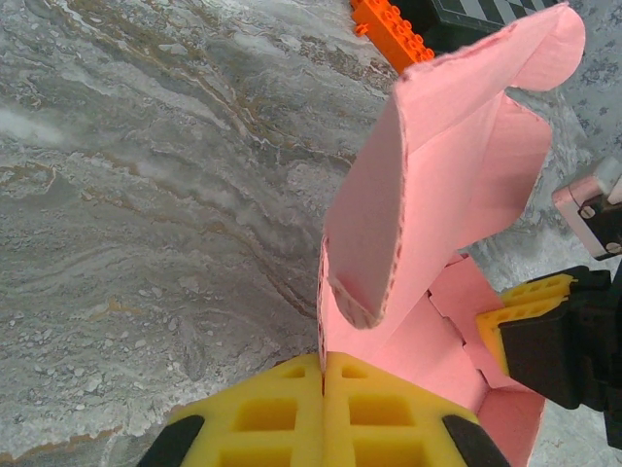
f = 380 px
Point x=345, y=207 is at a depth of 3.5 in.
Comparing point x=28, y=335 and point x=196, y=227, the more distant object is point x=196, y=227.
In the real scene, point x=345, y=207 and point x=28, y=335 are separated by 5.6 in, point to point.
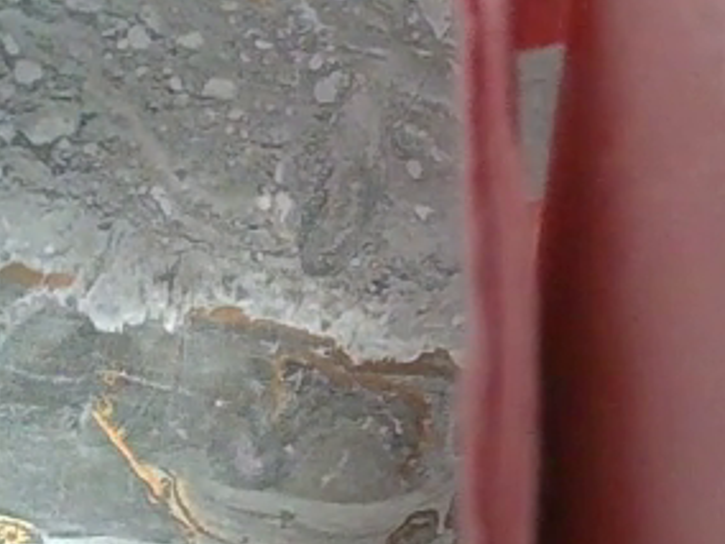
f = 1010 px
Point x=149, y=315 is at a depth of 5.8 in.
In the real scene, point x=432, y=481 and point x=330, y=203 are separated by 2.0 in, point to point.
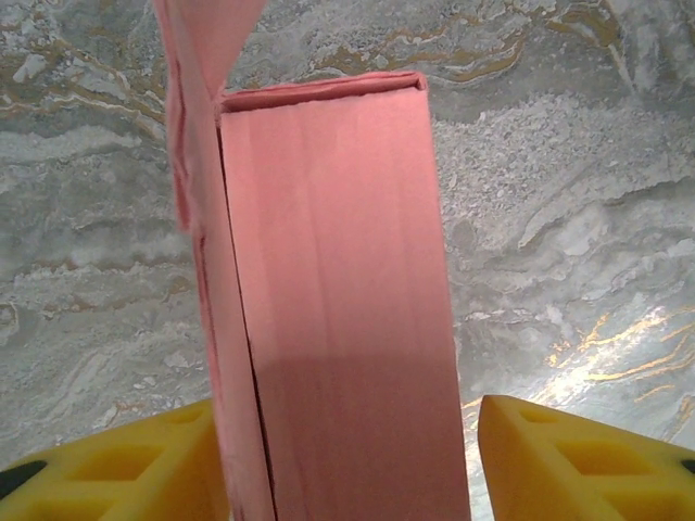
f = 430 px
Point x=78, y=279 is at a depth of 7.5 in.
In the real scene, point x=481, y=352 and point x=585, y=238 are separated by 2.6 in, point to point.
